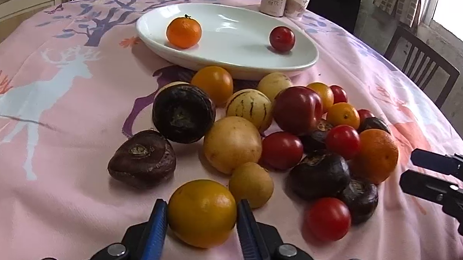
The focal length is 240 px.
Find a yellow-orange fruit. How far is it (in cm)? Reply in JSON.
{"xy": [202, 213], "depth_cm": 11.0}
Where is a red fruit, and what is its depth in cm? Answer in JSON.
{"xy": [281, 39], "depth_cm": 29.6}
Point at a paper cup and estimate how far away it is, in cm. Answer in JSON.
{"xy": [297, 2], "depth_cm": 48.7}
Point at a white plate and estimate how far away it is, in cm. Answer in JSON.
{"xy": [235, 54], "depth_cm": 29.1}
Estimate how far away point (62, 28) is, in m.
0.354
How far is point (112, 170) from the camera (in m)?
0.137
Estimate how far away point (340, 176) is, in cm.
13.1
